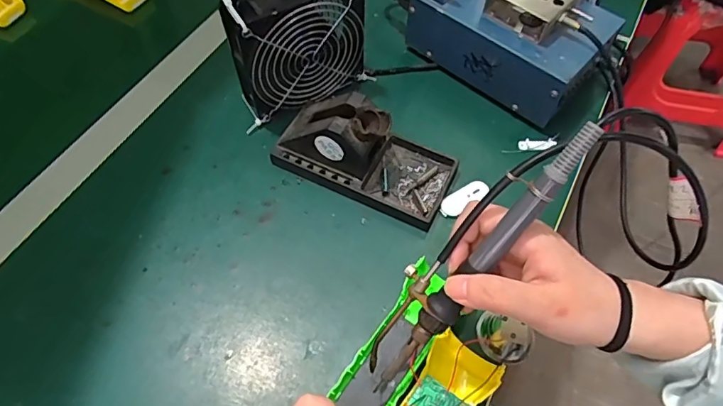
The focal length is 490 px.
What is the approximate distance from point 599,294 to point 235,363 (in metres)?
0.257

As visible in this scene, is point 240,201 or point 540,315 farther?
point 240,201

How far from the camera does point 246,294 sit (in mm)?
402

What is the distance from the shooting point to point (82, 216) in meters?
0.429

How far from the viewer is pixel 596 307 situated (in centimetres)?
26.7

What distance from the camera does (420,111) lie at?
506mm

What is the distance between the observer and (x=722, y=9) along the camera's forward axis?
1093mm

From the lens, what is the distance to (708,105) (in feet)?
4.221

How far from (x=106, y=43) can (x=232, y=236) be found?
0.333 metres

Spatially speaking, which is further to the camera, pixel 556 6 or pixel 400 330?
pixel 556 6

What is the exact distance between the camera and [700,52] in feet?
4.977

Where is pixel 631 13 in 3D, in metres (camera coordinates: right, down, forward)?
(0.377, -0.265, 0.691)

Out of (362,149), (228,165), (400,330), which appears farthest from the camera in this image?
(228,165)

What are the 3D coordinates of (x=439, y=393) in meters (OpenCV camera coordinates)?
(0.053, 0.131, 0.338)

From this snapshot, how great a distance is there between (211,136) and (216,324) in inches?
7.39

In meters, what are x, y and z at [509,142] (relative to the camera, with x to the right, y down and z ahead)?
(0.144, -0.059, 0.481)

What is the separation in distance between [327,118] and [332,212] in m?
0.084

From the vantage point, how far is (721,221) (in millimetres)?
1313

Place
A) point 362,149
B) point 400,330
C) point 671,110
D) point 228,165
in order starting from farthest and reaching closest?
1. point 671,110
2. point 228,165
3. point 362,149
4. point 400,330

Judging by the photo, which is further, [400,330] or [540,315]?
[400,330]

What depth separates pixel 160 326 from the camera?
0.387 meters

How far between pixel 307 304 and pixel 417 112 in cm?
22.9

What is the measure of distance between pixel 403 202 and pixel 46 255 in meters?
0.303
